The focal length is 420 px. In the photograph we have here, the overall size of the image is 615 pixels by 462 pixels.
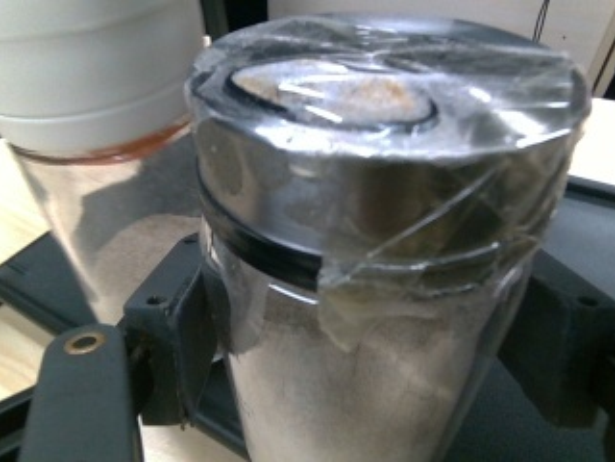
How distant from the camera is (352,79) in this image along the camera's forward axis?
75mm

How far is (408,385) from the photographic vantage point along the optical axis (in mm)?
75

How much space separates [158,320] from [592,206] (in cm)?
28.6

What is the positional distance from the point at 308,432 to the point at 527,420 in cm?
13.8

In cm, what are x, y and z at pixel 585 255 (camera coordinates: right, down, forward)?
(16.1, 1.4, 23.9)

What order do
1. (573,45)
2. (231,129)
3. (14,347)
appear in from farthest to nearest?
(573,45)
(14,347)
(231,129)

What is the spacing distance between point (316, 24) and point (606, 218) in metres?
0.25

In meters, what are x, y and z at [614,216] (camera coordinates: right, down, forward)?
(0.193, -0.009, 0.258)

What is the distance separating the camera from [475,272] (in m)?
0.07

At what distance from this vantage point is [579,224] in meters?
0.26

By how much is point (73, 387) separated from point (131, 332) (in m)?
0.02

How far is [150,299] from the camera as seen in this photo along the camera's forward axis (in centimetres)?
7.9

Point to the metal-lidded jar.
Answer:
[377, 239]

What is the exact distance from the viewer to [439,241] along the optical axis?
0.06 meters

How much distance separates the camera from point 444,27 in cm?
10.4

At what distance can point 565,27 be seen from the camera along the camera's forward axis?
1.22 m

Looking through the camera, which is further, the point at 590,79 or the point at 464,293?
the point at 590,79

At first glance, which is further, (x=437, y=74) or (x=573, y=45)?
(x=573, y=45)
